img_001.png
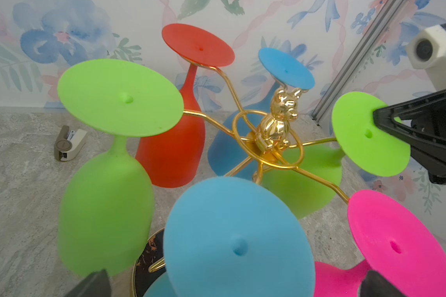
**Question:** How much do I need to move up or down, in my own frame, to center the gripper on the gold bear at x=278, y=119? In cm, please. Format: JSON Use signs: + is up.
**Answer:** {"up_cm": 0.6}

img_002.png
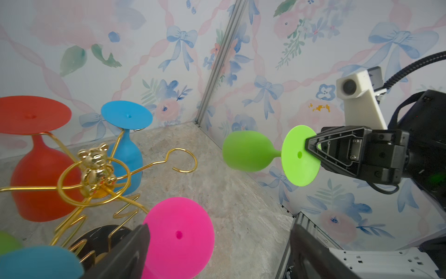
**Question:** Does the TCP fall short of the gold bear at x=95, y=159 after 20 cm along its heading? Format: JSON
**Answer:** {"estimate": false}

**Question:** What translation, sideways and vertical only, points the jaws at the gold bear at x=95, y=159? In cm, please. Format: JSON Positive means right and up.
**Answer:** {"right_cm": -12.6, "up_cm": 0.2}

